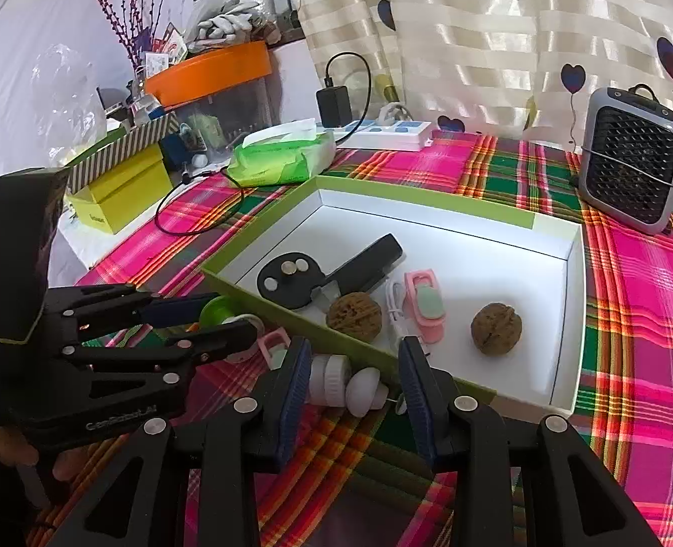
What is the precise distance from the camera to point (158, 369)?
0.12m

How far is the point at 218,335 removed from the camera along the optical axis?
0.504ft

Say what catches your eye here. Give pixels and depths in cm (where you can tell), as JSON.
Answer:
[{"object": "small heater", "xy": [630, 162]}, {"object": "pink clip", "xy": [427, 308], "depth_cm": 16.4}, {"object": "black clipper", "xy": [354, 268], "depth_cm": 19.7}, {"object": "white roller", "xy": [349, 381], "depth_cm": 14.7}]

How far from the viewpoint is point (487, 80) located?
35.1cm

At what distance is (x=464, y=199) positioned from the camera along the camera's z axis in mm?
217

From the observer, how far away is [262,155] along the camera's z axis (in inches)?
15.16

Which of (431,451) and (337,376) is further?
(337,376)

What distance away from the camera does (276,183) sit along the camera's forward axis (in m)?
0.37

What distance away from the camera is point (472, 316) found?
0.18m

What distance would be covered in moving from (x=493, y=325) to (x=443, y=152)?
31.2 cm

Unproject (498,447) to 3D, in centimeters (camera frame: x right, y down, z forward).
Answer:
(3.8, 4.2, 5.7)

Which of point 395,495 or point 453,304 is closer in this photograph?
point 395,495

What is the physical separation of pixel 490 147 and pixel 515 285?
0.958ft

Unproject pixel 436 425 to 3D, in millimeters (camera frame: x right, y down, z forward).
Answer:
(26, 40, 71)

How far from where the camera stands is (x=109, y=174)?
1.205 ft

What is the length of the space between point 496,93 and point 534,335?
0.39 meters

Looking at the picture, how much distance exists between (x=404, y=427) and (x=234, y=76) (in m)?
0.58

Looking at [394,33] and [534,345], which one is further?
[394,33]
